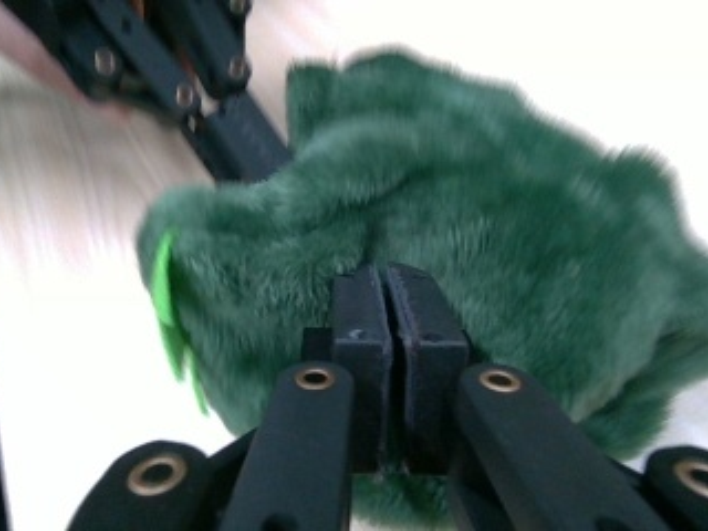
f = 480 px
Input: Give me the depth of the bright green tag seen at column 164, row 295.
Output: 0.091 m.
Input: Quick one: depth of the fur seen at column 529, row 222?
Output: 0.119 m.
Input: is pixel column 691, row 390 closer than 0.3 m to the camera
True or false?
Output: True.
Input: Determine the distance from the fur seen at column 529, row 222 to the bright green tag seen at column 164, row 295.
Output: 0.086 m.
Input: 0.2 m — is pixel column 485, row 394 closer than that to the camera? True or false?
Output: True.
Input: Pixel column 5, row 100 closer than 0.1 m to the lens? True or false?
Output: False.
